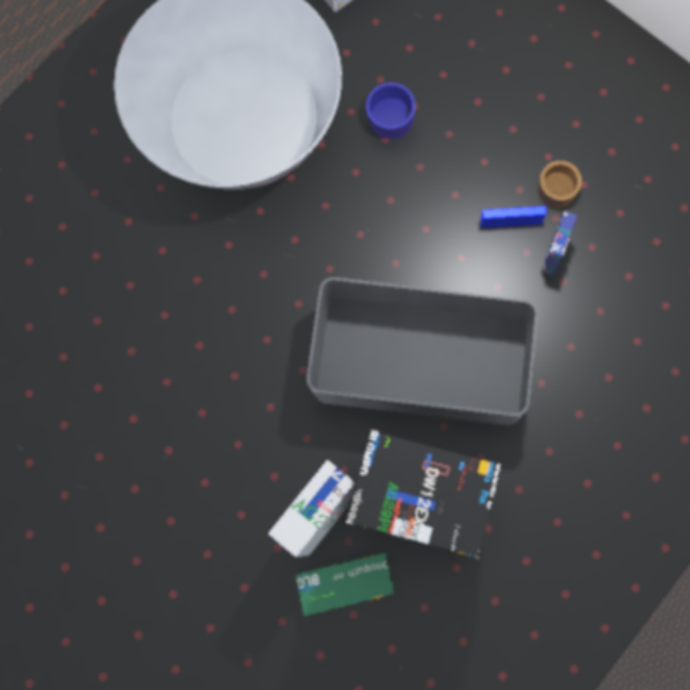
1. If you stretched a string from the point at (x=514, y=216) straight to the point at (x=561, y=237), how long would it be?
7.9 centimetres
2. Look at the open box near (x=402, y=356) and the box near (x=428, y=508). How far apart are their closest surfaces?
4.1 centimetres
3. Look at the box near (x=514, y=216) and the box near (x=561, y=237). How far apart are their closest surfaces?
1.8 centimetres
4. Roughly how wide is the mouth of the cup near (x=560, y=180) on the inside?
3.9 centimetres
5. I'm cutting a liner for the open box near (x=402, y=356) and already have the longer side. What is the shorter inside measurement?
11.7 centimetres
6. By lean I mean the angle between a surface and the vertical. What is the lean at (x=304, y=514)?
90°
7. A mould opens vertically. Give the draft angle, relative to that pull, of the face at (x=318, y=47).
16°
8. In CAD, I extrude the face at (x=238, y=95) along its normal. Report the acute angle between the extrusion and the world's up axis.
0°
